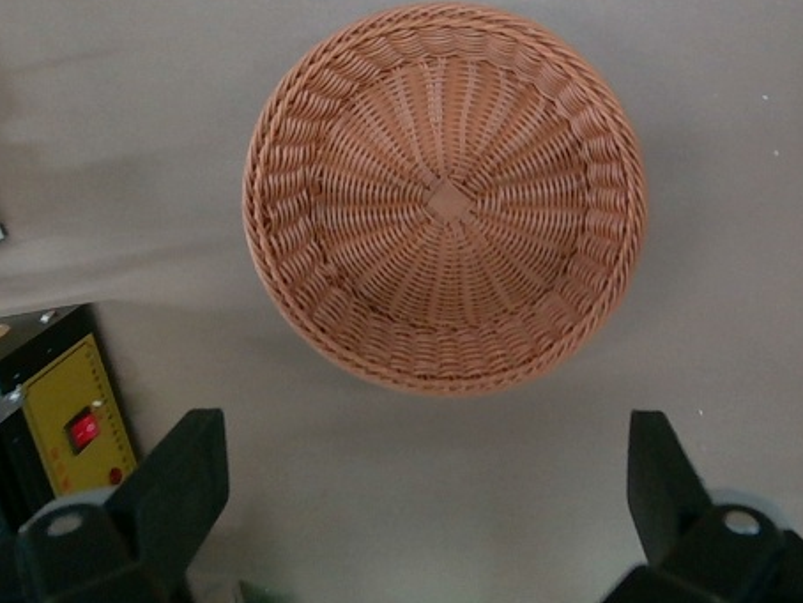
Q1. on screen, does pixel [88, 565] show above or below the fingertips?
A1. below

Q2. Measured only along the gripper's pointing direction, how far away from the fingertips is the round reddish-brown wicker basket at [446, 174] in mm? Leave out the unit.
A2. 381

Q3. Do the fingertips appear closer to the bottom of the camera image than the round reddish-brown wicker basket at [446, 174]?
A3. yes

